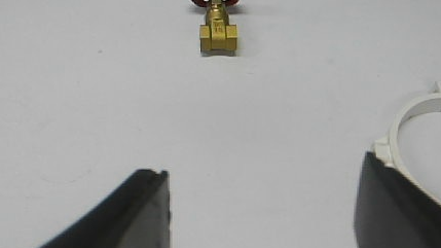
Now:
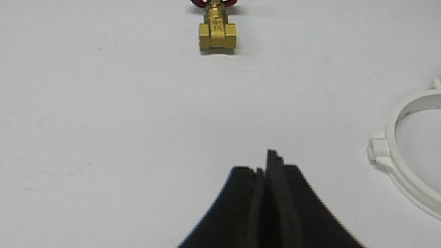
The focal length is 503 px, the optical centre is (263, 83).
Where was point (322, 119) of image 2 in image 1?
[324, 123]
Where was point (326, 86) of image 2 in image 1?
[328, 89]
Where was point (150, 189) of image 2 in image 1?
hidden
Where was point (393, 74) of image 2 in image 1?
[396, 76]
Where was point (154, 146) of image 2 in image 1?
[155, 152]
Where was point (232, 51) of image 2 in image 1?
[233, 53]
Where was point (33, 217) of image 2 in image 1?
[34, 226]
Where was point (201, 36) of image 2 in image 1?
[202, 38]
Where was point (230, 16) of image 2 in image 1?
[232, 17]
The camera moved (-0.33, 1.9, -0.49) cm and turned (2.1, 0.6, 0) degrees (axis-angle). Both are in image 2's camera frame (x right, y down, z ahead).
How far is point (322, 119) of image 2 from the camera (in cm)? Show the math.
Match in image 1: (324, 123)
Lens distortion: small
Corrected for the turn = (324, 123) rotated by (-2.1, -0.6, 0) degrees = (319, 142)
Parallax in y = 142 − 119 = 23 px
Pixels from centre = 142 − 83 = 59 px
Depth = (focal length × move down − pixels from centre × move ahead) / parallax = (503 × 1.9 − 59 × (-0.49)) / 23 = (955.7 − (-28.91)) / 23 = 984.61 / 23 = 42.8 cm
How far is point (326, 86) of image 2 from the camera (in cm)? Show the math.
Match in image 1: (328, 89)
Lens distortion: small
Corrected for the turn = (328, 89) rotated by (-2.1, -0.6, 0) degrees = (323, 107)
Parallax in y = 107 − 86 = 21 px
Pixels from centre = 107 − 83 = 24 px
Depth = (focal length × move down − pixels from centre × move ahead) / parallax = (503 × 1.9 − 24 × (-0.49)) / 21 = (955.7 − (-11.76)) / 21 = 967.46 / 21 = 46.1 cm
